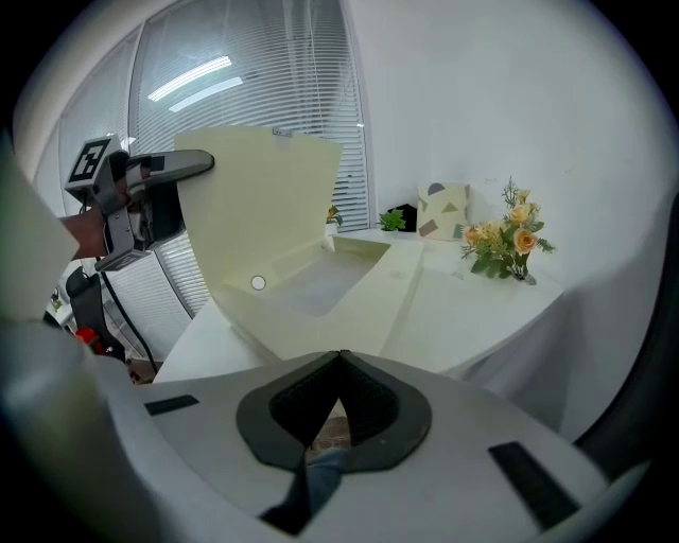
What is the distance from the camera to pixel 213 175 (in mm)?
151

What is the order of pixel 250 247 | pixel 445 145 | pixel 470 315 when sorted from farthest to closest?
pixel 445 145 → pixel 250 247 → pixel 470 315

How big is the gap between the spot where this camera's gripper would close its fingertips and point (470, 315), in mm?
211

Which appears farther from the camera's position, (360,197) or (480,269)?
(360,197)

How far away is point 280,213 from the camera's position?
25.9 centimetres

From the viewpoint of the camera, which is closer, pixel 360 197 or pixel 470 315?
pixel 470 315

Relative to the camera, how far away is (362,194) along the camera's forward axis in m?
0.63

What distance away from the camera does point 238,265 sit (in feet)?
0.76

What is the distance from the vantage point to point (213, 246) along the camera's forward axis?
0.19 metres

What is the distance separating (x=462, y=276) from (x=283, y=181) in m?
0.38

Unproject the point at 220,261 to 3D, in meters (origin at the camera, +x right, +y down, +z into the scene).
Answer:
(-0.176, -0.015, 0.202)

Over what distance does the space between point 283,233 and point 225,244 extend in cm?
10.8

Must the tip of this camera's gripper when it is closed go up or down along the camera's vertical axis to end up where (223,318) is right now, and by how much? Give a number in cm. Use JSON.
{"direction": "down", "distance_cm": 3.1}

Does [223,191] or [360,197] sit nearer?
[223,191]

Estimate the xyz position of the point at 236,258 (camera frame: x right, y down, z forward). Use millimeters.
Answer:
(-162, -21, 222)

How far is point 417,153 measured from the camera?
541 mm

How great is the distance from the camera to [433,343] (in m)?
0.17

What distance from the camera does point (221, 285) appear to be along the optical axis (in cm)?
21.1

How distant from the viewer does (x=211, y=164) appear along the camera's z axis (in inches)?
5.53

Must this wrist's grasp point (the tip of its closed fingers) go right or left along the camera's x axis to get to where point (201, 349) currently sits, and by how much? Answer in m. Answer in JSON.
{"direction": "left", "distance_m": 0.204}

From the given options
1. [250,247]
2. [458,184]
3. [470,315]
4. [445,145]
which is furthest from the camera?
[445,145]

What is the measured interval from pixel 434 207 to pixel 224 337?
60.5 cm

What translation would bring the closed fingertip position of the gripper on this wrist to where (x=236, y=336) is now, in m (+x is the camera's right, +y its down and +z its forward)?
(-0.149, 0.044, 0.098)

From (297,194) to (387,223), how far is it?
0.940ft

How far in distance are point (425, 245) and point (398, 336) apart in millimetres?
358

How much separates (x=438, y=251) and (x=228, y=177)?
0.48 metres

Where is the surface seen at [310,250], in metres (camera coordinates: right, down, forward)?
(-0.069, -0.047, 0.359)
